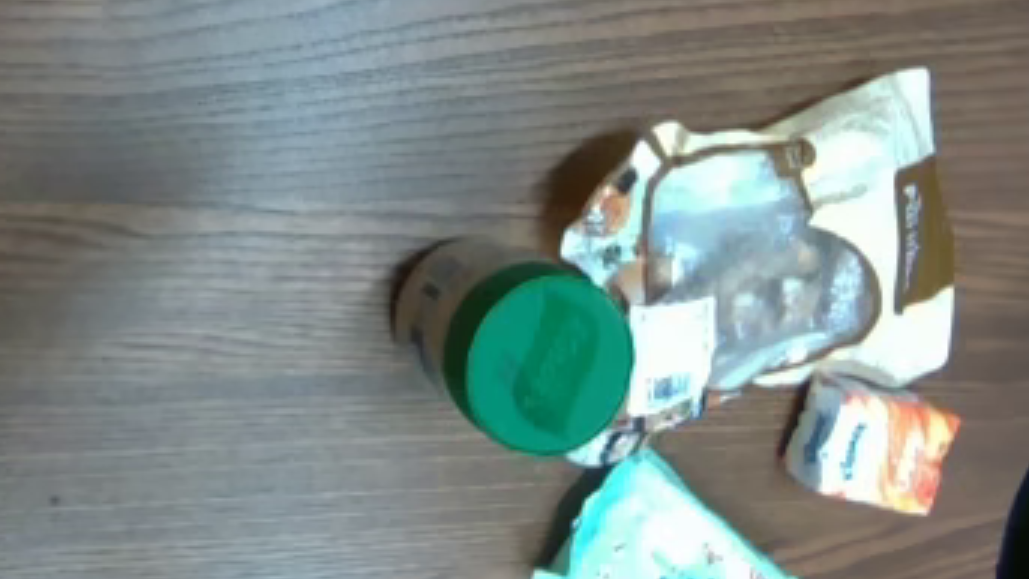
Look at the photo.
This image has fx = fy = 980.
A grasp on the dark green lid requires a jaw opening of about 68 mm.
